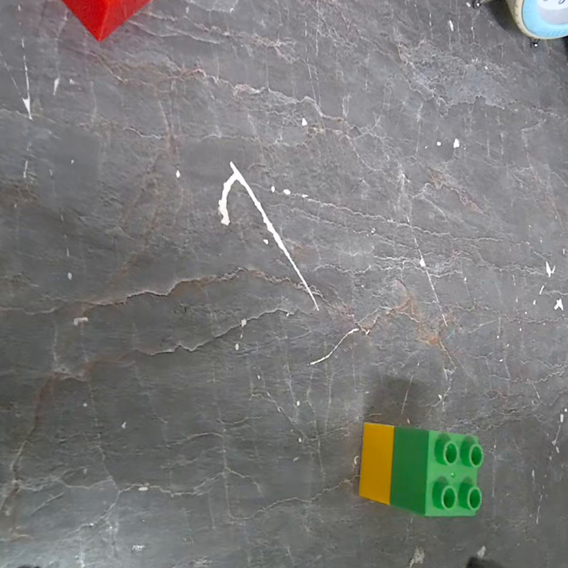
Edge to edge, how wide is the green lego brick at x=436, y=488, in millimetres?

approximately 36 millimetres

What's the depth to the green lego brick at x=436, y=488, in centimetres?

approximately 17.4 centimetres

